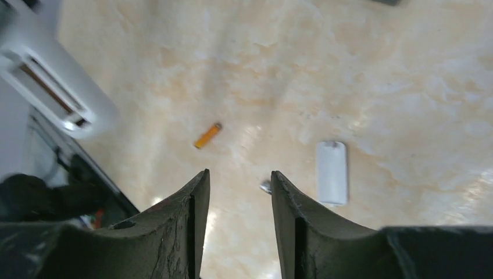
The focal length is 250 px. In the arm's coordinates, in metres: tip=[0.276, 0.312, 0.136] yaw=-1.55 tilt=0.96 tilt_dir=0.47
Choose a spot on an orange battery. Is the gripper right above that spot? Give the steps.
Orange battery: at (211, 133)
Spot straight below the gripper: (305, 157)
Error right in the picture ≈ -0.115 m
Error up in the picture ≈ 0.023 m
Picture right, in the arm's axes = (cos(yaw), sin(yaw)) = (cos(-1.55), sin(-1.55)) = (0.021, -1.000)
Picture up, in the arm's axes = (-sin(yaw), cos(yaw)) = (1.000, 0.021)
Move = error right * picture right + error up * picture up = -0.115 * (0.021, -1.000) + 0.023 * (1.000, 0.021) = (0.021, 0.115) m
Target = tip + move = (0.276, 0.312) + (0.021, 0.115) = (0.297, 0.427) m
Distance to move = sqrt(0.021^2 + 0.115^2) = 0.117 m
Lined up (within 0.02 m)? 0.117 >= 0.02, so no
